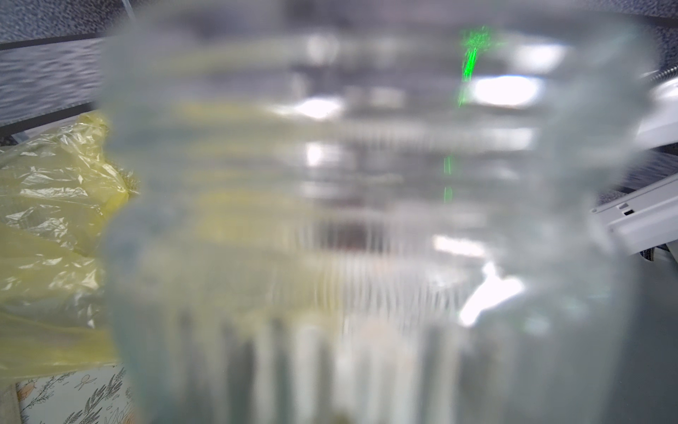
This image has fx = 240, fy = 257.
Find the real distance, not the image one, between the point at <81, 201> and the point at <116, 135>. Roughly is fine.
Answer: About 3 in
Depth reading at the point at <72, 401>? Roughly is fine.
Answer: About 12 in
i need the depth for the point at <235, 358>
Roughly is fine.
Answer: About 6 in
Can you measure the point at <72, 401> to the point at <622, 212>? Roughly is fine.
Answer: About 28 in
